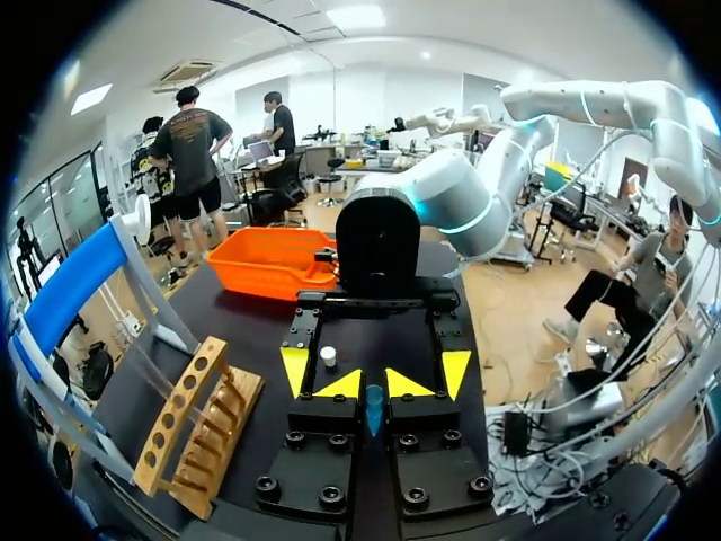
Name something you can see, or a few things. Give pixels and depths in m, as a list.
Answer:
- stopper [328,356]: 0.327 m

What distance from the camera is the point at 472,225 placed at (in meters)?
0.290

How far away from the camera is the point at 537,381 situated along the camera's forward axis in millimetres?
1039

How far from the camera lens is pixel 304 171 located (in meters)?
3.737

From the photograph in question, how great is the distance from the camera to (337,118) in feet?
13.413

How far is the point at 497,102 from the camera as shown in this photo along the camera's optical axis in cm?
336.1

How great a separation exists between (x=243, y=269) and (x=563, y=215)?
287.3 centimetres

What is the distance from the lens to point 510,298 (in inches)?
63.81

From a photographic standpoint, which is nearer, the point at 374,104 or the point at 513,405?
the point at 513,405

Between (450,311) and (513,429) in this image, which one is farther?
(513,429)

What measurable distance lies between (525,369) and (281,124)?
132.29 inches

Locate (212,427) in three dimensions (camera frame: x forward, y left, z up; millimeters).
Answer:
(195, 187, -170)

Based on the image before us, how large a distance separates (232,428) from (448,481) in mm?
308

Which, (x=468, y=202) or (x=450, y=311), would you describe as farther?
(x=468, y=202)

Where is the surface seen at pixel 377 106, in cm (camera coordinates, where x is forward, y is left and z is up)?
(383.7, -11.9, 351.1)

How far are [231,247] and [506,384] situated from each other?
1.349m

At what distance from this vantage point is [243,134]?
434.3 cm

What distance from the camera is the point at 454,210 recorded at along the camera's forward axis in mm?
286
